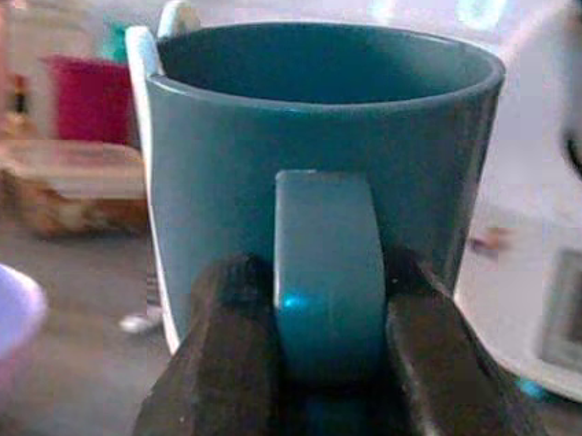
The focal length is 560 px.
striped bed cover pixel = no striped bed cover in view
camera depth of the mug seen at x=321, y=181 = 3.5 in
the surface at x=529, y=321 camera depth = 13.3 in
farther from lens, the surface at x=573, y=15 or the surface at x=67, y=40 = the surface at x=67, y=40
